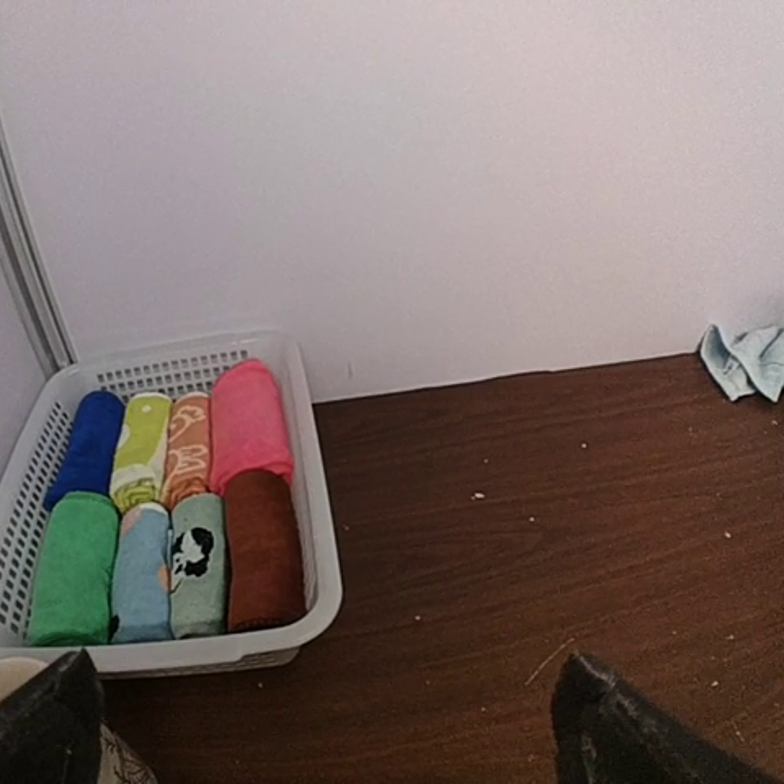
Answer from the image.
Prompt: Placing a thin print of this photo face up on a lightbox and looking down, which side would the green roll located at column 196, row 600 appear on: left or right?
Response: left

Prompt: If this photo were mirrored horizontally, on which side of the green roll would the gripper appear, left or right?
Response: left

